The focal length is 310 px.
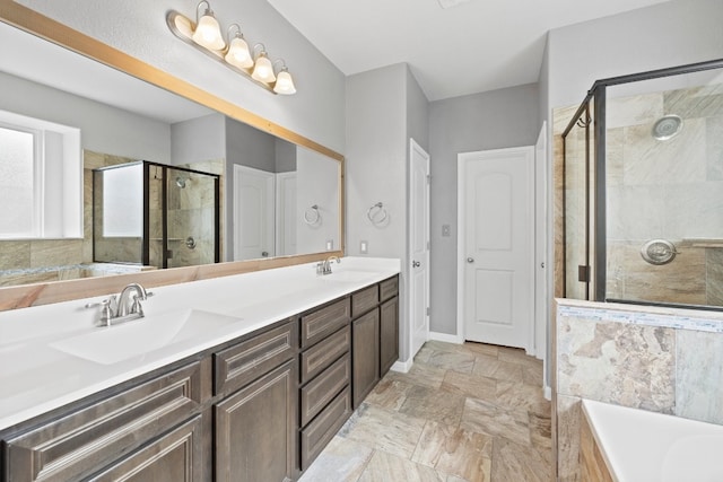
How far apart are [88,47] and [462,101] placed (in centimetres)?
310

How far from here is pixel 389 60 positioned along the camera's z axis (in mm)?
2648

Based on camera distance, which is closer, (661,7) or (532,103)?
(661,7)

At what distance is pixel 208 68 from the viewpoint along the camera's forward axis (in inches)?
62.8

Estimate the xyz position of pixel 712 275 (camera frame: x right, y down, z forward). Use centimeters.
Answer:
(216, 22, 192)

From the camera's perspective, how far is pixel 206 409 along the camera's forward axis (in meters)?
1.01

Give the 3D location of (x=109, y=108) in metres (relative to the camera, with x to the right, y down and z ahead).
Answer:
(-1.00, -0.52, 1.24)

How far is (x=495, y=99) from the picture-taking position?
3174mm

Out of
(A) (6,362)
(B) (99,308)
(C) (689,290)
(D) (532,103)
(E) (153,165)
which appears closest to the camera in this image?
(A) (6,362)

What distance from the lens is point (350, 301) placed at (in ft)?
6.31

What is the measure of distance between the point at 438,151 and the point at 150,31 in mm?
2738

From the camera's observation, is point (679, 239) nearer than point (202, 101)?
No

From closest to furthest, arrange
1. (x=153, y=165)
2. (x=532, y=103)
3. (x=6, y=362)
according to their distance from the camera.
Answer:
1. (x=6, y=362)
2. (x=153, y=165)
3. (x=532, y=103)

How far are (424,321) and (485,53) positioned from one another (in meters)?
2.53

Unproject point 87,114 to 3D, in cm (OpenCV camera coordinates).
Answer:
(-103, -48, 118)

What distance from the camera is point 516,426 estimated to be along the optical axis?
6.41 ft

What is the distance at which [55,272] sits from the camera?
3.55ft

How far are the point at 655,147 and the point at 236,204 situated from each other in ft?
8.80

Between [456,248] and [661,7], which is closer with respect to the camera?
[661,7]

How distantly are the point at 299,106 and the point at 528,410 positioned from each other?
2.68 m

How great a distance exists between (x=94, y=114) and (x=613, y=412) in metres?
2.29

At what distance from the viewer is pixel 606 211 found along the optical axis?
167 cm

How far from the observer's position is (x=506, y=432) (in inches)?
74.4
